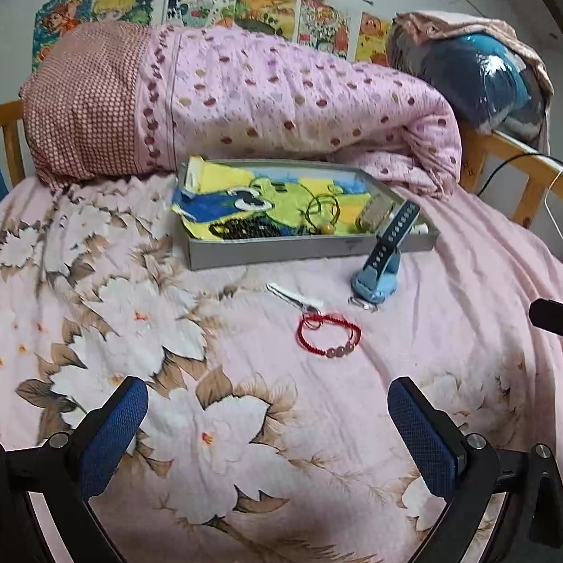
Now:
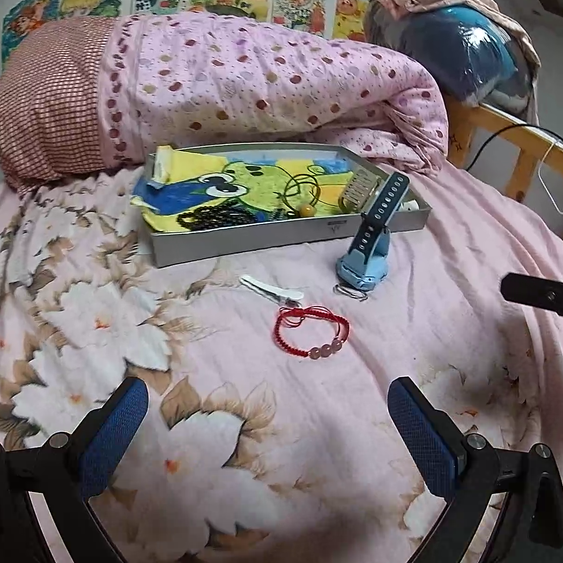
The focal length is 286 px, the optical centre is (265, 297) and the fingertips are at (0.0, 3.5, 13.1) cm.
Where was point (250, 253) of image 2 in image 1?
[276, 264]
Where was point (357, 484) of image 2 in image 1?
[364, 464]
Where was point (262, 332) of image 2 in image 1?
[286, 332]
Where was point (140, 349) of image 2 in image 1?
[178, 340]
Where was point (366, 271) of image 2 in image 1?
[378, 286]
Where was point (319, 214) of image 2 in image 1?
[338, 233]
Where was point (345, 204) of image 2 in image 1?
[362, 224]
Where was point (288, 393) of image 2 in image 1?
[307, 384]
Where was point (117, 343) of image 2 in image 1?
[156, 334]
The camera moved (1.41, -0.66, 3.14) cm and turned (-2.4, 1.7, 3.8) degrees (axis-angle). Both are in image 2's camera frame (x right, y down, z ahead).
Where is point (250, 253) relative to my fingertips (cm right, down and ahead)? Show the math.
In image 1: (276, 264)
Lens distortion: small
Corrected for the turn = (276, 264) rotated by (2.4, -1.7, -3.8) degrees = (265, 251)
Parallax in x = 265 - 250 = 15 px
Pixels from centre = 265 - 265 = 0 px
Depth = (focal length × move right - pixels from centre × move ahead) / parallax = (286 × 1.41 - 0 × 3.14) / 15 = (403.26 - 0) / 15 = 403.26 / 15 = 26.9 cm
Right of the camera = (x - centre x) × depth / focal length = (250 - 265) × 26.9 / 286 = -1.4 cm
Down from the camera = (y - centre y) × depth / focal length = (253 - 297) × 26.9 / 286 = -4.1 cm
From the fingertips = (right, down, depth) - fingertips = (-1.4, -4.1, 26.9) - (0.0, 3.5, 13.1) = (-1.4, -7.6, 13.8) cm
Between the fingers? no
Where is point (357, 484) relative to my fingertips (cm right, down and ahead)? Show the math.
In image 1: (364, 464)
Lens distortion: too large to triangulate
Estimated depth ≈ 12.3 cm
Right of the camera ≈ 5.0 cm
Down from the camera ≈ 10.0 cm
From the fingertips = (right, down, depth) - fingertips = (5.0, 10.0, 12.3) - (0.0, 3.5, 13.1) = (5.0, 6.5, -0.8) cm
Between the fingers? no
